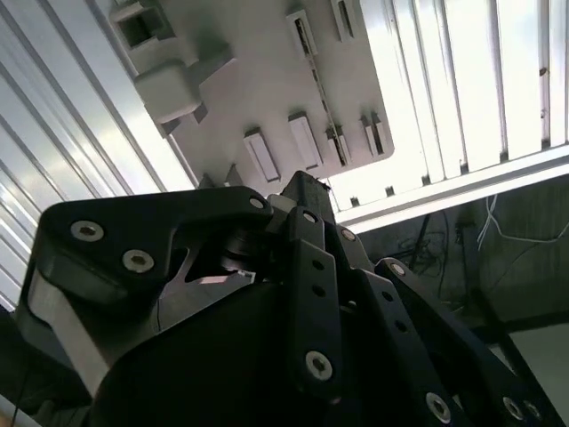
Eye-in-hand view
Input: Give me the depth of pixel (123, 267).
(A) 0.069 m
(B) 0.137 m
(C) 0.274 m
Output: A
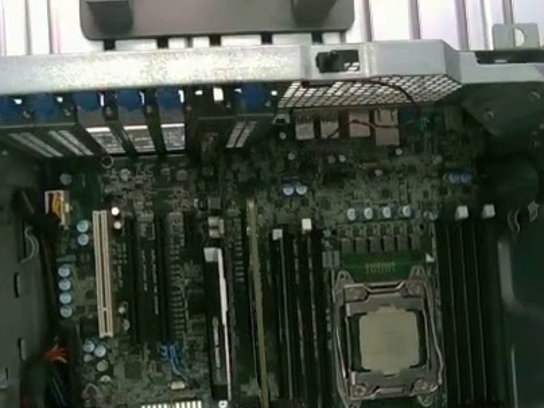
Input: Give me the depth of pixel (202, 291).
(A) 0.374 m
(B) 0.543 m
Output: A
